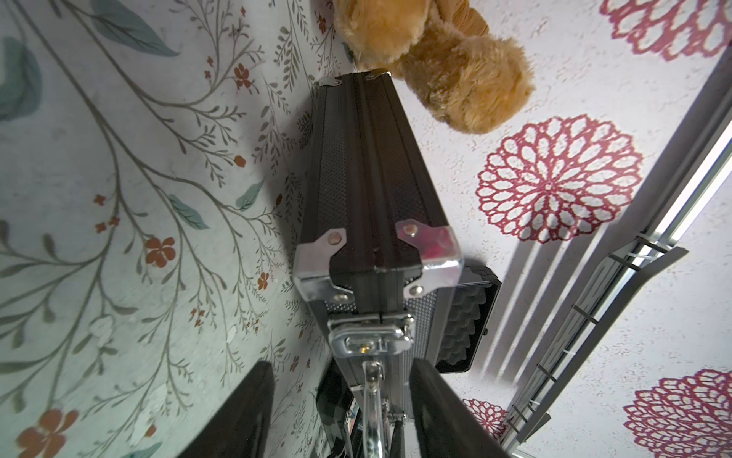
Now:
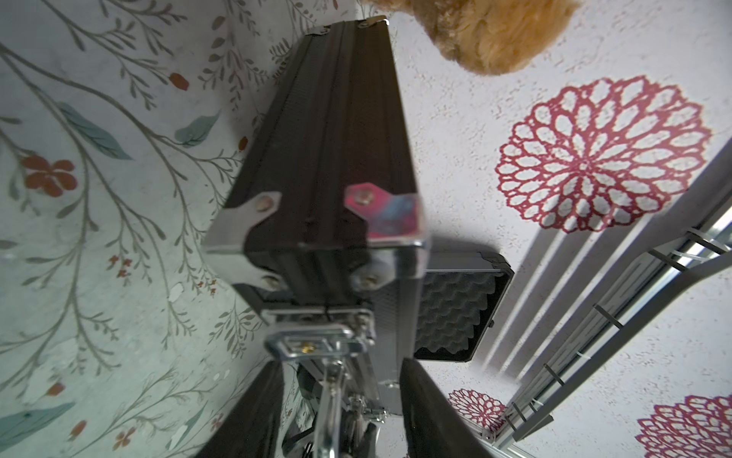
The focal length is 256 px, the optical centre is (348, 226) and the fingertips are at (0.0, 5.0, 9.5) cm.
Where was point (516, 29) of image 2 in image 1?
[492, 106]
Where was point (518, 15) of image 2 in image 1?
[492, 97]
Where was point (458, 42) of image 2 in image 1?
[448, 112]
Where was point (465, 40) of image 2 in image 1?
[454, 111]
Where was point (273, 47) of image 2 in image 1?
[299, 119]
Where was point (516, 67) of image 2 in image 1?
[493, 129]
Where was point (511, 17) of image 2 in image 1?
[487, 98]
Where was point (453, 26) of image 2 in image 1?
[443, 101]
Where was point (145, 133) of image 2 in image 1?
[218, 205]
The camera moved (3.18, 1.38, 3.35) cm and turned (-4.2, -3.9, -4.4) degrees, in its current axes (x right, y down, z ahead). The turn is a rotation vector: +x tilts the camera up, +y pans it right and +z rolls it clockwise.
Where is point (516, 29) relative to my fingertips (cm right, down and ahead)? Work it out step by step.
Match in image 1: (492, 106)
Lens distortion: small
With the camera's turn undone = (492, 106) rotated by (4.2, 3.9, 4.4) degrees = (532, 89)
Parallax in y = 89 - 29 = 60 px
Pixels from centre = 89 - 226 = -137 px
Depth = (focal length * move down - pixels from centre * move ahead) / parallax = (256 * 1.38 - (-137) * 3.35) / 60 = (353.28 - (-458.95)) / 60 = 812.23 / 60 = 13.5 cm
Right of the camera ≈ 8.9 cm
Down from the camera ≈ -9.8 cm
Offset = (right, down, depth) - fingertips = (8.9, -9.8, 13.5) - (0.0, 5.0, 9.5) = (8.9, -14.8, 4.0) cm
Between the fingers? no
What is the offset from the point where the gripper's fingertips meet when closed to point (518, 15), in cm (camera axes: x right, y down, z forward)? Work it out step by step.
Match in image 1: (492, 97)
Lens distortion: small
With the camera's turn undone = (492, 97) rotated by (4.2, 3.9, 4.4) degrees = (534, 79)
Parallax in y = 79 - 15 = 64 px
Pixels from centre = 79 - 226 = -147 px
Depth = (focal length * move down - pixels from centre * move ahead) / parallax = (256 * 1.38 - (-147) * 3.35) / 64 = (353.28 - (-492.45)) / 64 = 845.73 / 64 = 13.2 cm
Right of the camera ≈ 8.8 cm
Down from the camera ≈ -10.2 cm
Offset = (right, down, depth) - fingertips = (8.8, -10.2, 13.2) - (0.0, 5.0, 9.5) = (8.8, -15.2, 3.7) cm
Between the fingers? no
